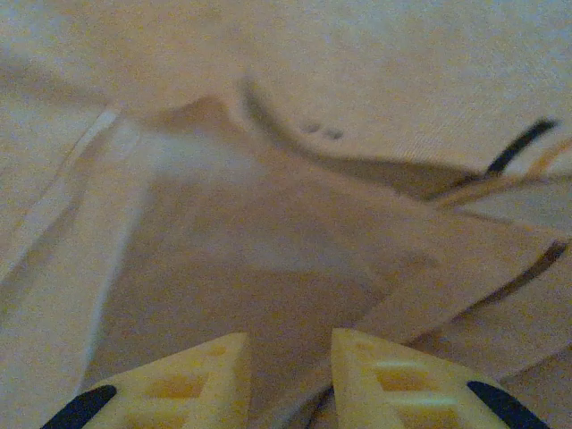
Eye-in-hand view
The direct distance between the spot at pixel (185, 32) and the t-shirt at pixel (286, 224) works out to 9.3 in.
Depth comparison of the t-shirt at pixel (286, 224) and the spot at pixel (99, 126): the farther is the spot at pixel (99, 126).
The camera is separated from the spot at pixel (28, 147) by 8.2 in.
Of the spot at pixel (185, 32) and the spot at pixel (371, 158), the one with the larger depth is the spot at pixel (185, 32).
